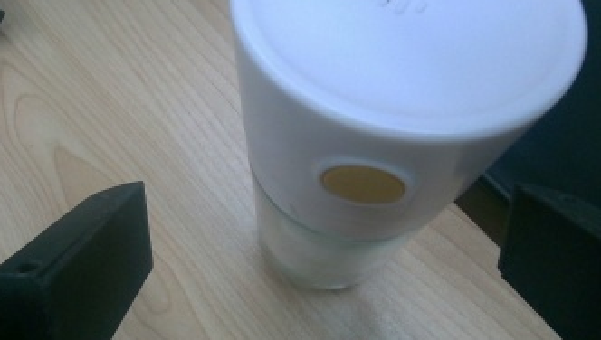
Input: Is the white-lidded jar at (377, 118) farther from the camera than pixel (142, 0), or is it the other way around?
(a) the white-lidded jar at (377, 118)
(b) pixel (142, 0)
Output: (b)
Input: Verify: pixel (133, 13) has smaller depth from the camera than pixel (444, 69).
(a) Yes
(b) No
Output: (b)
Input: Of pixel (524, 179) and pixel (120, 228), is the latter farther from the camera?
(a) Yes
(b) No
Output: (b)
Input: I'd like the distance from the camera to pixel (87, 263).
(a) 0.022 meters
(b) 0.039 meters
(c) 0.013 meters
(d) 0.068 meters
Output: (d)
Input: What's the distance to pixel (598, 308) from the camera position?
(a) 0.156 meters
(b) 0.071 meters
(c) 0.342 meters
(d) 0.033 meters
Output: (b)
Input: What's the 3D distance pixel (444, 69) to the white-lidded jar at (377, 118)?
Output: 0.016 meters.
